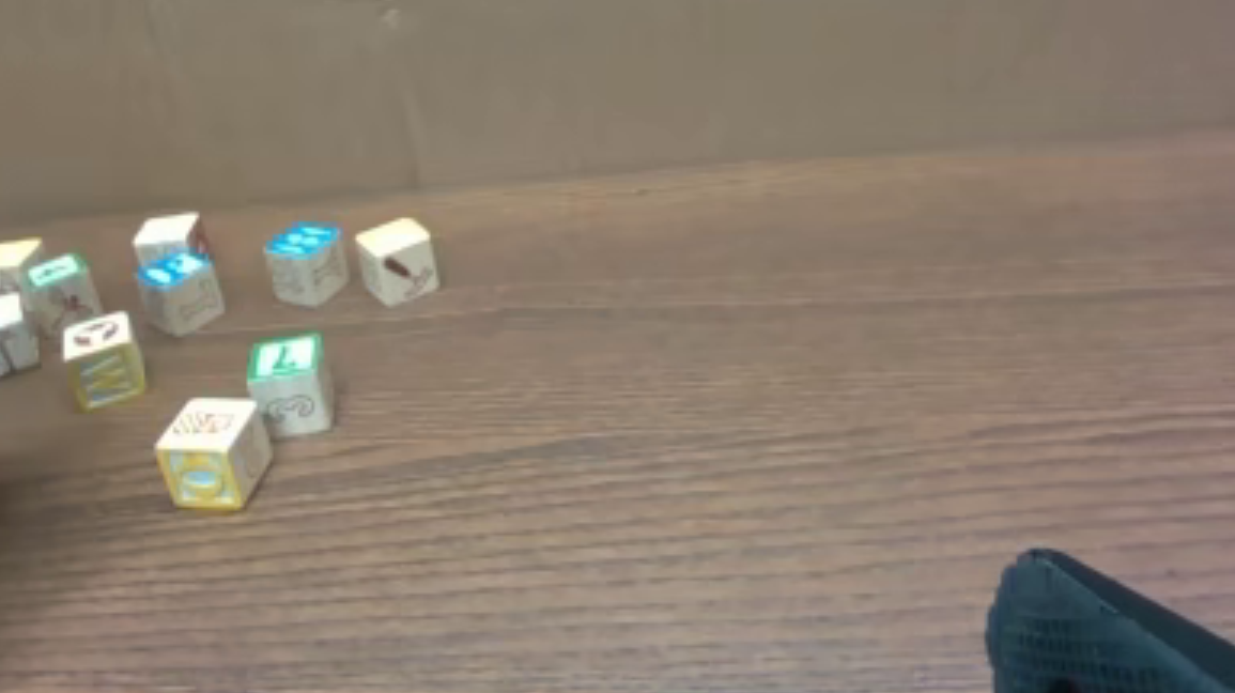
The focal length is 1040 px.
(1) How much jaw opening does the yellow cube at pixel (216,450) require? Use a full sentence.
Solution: The real width of the yellow cube at pixel (216,450) is roughly 43 mm.
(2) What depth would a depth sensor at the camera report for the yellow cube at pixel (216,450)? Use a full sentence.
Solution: The range from the camera to the yellow cube at pixel (216,450) is 389 mm.
